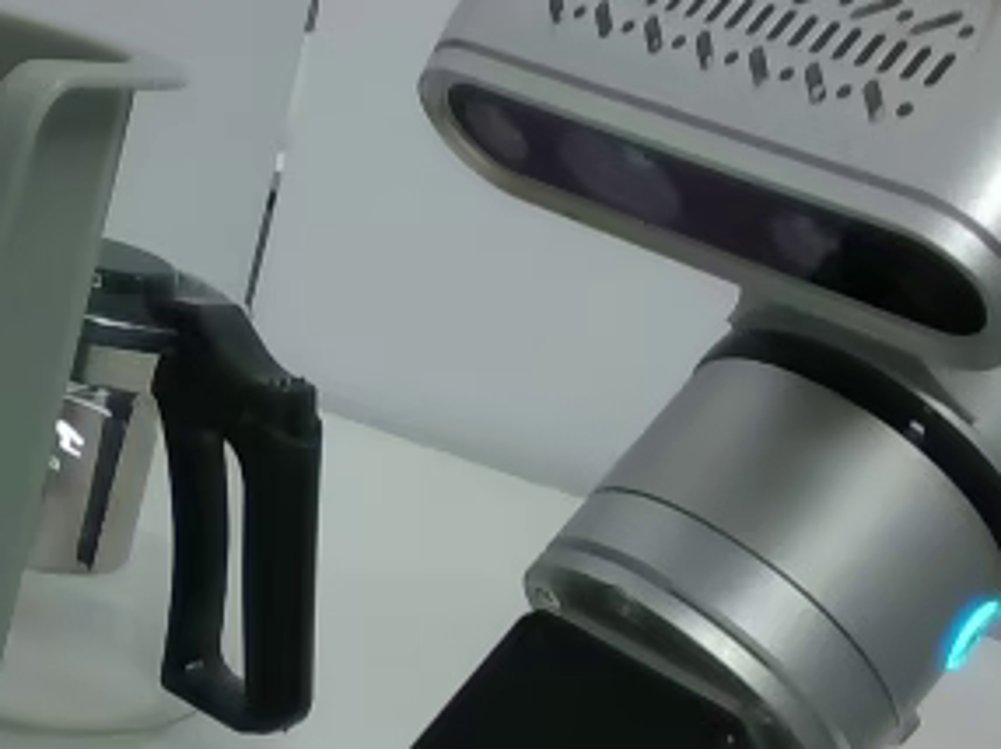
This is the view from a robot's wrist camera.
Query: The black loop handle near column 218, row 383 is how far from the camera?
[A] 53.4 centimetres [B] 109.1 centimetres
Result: [A] 53.4 centimetres
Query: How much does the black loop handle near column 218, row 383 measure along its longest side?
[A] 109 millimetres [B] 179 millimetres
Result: [A] 109 millimetres
